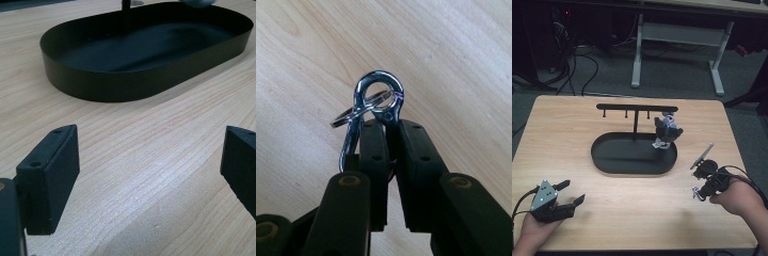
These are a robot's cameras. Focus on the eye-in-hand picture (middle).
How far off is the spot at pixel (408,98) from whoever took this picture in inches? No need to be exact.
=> In this image, the depth of the spot at pixel (408,98) is roughly 7 inches.
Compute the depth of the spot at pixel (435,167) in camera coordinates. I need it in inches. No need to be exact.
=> The distance from the camera to the spot at pixel (435,167) is 3 inches.
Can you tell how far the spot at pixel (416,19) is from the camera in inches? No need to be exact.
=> The depth of the spot at pixel (416,19) is 7 inches.
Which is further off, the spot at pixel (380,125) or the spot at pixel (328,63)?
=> Of the spot at pixel (380,125) and the spot at pixel (328,63), the one sitting further away is the spot at pixel (328,63).
